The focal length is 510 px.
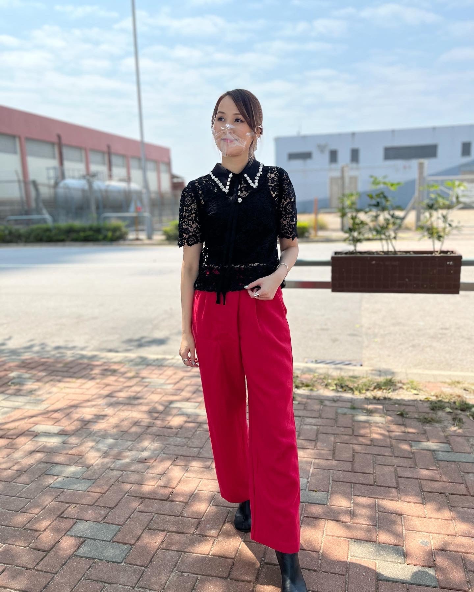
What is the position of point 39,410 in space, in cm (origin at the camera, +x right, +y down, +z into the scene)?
(-148, 86, 380)

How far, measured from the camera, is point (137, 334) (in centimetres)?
616

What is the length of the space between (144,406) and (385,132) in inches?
1605

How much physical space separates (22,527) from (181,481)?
818 mm

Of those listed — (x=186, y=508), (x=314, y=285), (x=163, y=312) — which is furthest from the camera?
(x=163, y=312)

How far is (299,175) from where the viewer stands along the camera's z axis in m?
39.2

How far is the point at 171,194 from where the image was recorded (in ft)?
111

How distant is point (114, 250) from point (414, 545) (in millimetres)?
15978

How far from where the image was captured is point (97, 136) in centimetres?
3712

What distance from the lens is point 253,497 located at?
81.4 inches

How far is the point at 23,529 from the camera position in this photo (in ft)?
7.97

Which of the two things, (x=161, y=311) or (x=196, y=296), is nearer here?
(x=196, y=296)

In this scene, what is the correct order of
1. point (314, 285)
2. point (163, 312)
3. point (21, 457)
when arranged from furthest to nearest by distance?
point (163, 312)
point (314, 285)
point (21, 457)

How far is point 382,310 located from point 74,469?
525 centimetres

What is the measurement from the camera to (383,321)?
658 centimetres

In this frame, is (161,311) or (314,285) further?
(161,311)

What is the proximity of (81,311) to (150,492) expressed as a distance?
17.0 feet

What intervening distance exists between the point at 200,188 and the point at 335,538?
1669 millimetres

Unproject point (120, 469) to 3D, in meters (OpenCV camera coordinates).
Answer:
(-0.68, 1.01, 2.95)

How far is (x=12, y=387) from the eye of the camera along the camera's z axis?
4.31 m

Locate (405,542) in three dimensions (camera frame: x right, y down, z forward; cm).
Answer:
(75, 110, 226)

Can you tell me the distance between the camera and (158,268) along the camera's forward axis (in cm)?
1152

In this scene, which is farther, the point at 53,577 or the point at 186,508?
the point at 186,508
